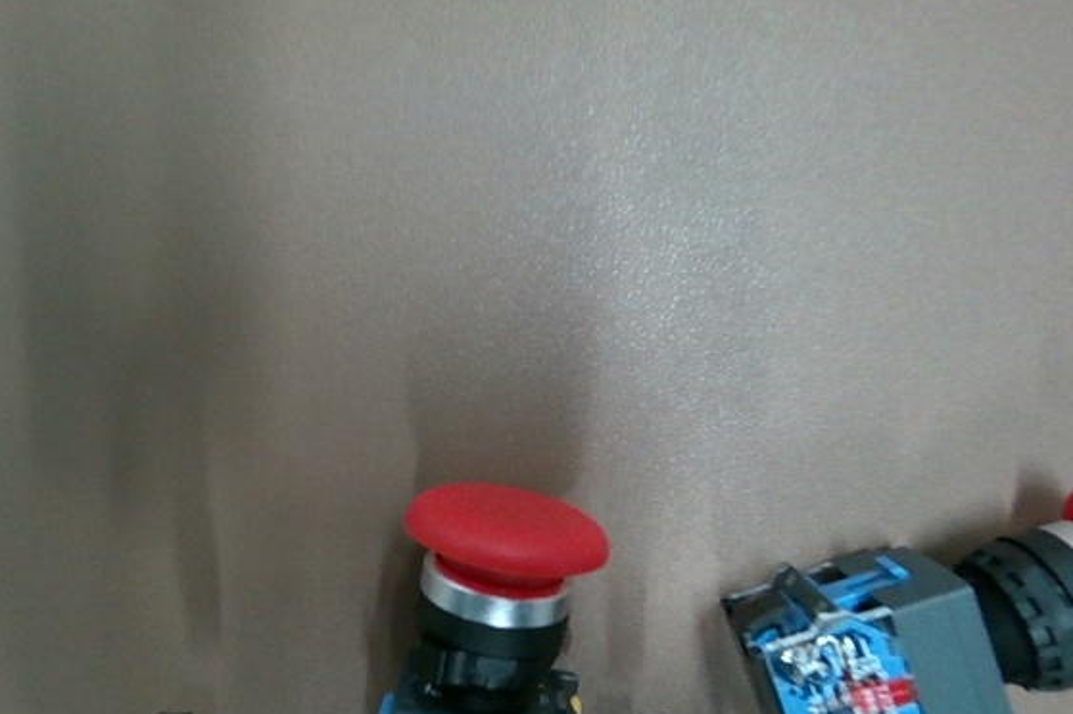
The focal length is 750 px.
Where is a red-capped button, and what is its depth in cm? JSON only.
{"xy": [511, 542], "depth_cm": 12.8}
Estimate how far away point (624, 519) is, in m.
0.157
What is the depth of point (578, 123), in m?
0.147
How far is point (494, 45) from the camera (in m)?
0.146
